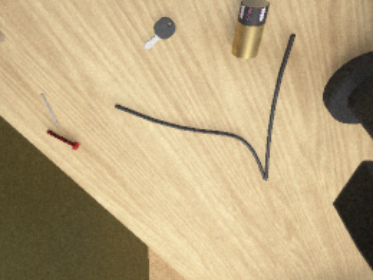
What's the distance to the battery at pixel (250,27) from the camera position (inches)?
12
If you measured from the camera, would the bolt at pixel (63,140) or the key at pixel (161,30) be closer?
key
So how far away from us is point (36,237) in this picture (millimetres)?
729
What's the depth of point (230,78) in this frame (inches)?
15
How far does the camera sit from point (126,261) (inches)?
43
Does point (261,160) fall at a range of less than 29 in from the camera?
yes
